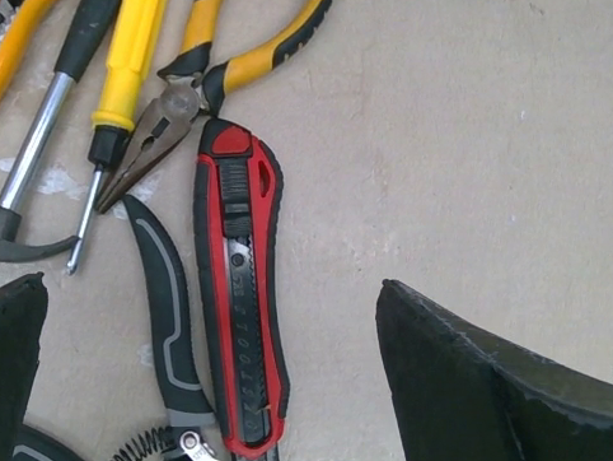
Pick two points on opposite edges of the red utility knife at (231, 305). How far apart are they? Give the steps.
Physical size: about 3.2 cm
Edge pixels: (202, 306), (275, 304)
Apparent size = sqrt((275 - 202)^2 + (306 - 304)^2) = 73 px
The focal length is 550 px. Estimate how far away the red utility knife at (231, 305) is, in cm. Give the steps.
Depth = focal length * physical size / apparent size = 550 * 3.2 / 73 = 24.1 cm
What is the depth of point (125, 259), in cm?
24.4
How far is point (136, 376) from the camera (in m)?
0.24
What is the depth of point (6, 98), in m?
0.24
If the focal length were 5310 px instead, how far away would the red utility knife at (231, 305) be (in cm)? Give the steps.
Depth = focal length * physical size / apparent size = 5310 * 3.2 / 73 = 232.8 cm
